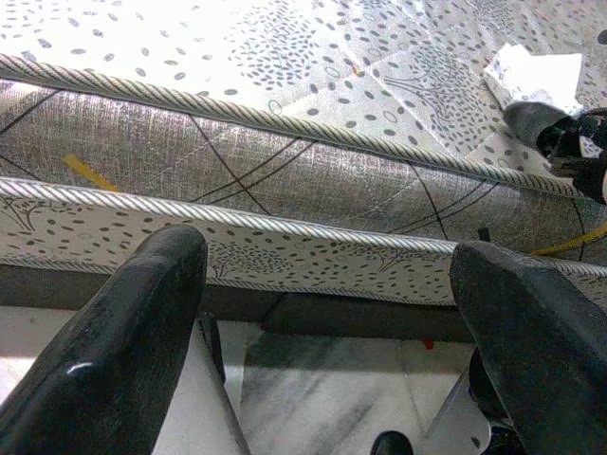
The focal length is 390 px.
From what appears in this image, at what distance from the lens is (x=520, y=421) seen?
0.244ft

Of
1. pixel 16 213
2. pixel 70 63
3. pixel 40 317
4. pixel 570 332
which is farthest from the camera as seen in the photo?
pixel 40 317

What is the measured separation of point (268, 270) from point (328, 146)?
14.5cm

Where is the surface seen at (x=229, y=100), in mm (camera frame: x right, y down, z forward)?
(-46, -78, 229)

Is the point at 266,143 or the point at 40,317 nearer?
the point at 266,143

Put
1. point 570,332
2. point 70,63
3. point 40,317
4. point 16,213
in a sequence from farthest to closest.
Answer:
point 40,317
point 16,213
point 70,63
point 570,332

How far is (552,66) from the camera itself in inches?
11.45

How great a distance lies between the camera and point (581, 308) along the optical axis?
0.064 metres

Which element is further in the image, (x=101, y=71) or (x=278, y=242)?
(x=278, y=242)

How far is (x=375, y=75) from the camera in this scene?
0.913ft

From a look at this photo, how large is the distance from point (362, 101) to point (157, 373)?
0.232 metres

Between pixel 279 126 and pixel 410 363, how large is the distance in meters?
0.532

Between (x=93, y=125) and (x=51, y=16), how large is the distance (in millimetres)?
71

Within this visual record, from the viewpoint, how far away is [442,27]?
0.338m

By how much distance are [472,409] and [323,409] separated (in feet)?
0.815

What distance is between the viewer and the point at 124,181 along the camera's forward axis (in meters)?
0.229

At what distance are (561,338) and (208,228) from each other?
23.1 cm

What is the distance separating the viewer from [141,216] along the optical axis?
24.9 cm

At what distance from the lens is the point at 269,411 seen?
1.807ft

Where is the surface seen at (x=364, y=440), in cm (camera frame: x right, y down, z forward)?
(8.5, 31.2, 57.3)

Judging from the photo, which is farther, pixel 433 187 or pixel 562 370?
pixel 433 187

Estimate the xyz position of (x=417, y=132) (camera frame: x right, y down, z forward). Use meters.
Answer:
(0.076, -0.068, 0.267)

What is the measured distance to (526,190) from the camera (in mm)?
278
